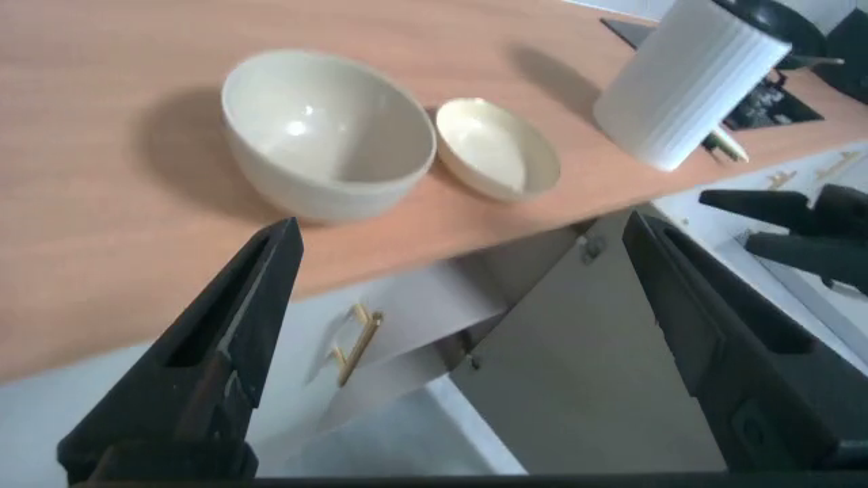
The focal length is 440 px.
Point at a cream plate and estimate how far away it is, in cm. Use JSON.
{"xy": [498, 155], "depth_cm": 47.4}
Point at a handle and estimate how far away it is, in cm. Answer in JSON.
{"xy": [369, 319], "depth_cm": 39.5}
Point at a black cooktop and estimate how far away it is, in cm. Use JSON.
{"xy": [769, 107], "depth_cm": 100.1}
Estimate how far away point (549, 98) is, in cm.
66.1
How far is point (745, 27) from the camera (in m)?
0.482
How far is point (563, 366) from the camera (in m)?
0.784
